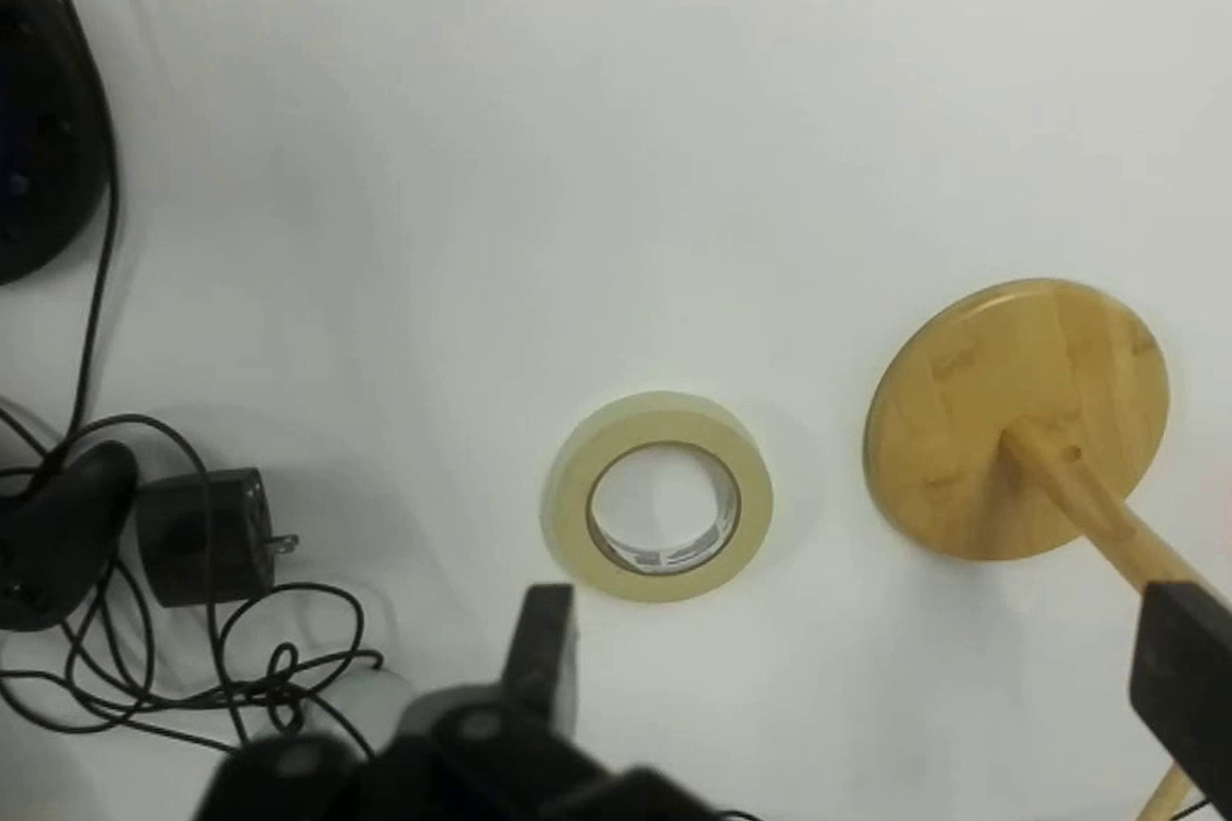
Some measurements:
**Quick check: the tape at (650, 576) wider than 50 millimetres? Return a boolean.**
true

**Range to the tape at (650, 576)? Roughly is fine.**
571 millimetres

